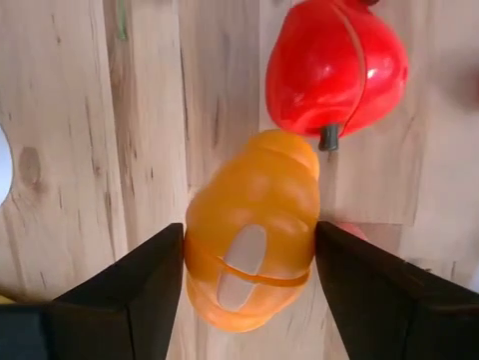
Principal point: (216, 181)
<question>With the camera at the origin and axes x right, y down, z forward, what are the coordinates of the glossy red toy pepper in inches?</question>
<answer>1.7, -1.7, 4.8</answer>
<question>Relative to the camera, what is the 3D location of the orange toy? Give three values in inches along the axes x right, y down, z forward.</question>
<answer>0.3, 0.3, 3.5</answer>
